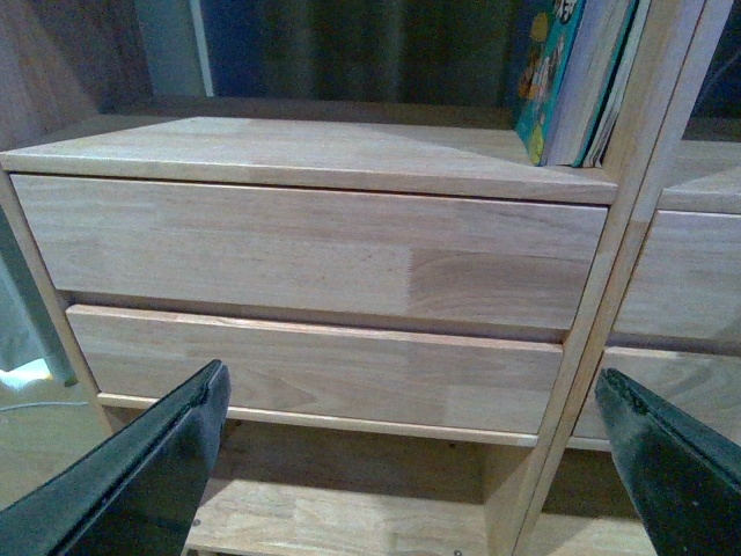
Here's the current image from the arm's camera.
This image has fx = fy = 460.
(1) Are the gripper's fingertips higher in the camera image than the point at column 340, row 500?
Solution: yes
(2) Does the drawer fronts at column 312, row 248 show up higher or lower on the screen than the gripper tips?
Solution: higher
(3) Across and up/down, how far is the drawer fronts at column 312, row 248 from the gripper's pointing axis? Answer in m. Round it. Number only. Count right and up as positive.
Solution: (-0.06, -0.12)
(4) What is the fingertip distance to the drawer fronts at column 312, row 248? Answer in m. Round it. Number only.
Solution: 0.35
